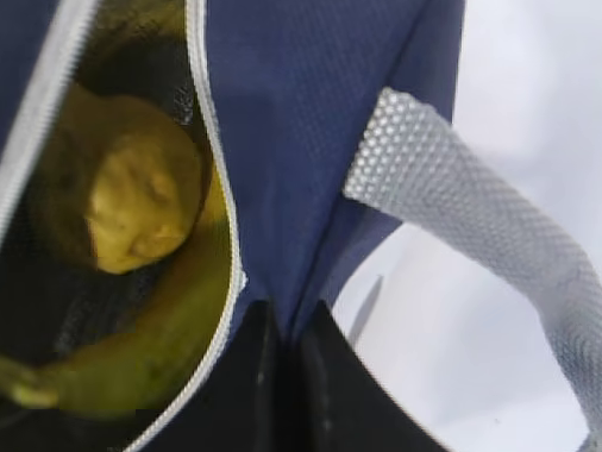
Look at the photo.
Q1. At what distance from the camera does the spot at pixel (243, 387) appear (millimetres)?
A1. Close to 84 mm.

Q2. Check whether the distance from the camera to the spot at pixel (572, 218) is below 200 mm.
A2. No.

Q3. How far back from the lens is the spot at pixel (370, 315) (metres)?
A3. Maybe 0.345 m.

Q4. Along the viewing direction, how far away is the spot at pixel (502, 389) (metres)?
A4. Roughly 0.339 m.

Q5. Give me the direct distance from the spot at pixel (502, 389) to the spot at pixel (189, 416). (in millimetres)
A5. That's roughly 300 mm.

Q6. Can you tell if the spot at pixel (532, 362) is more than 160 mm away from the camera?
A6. Yes.

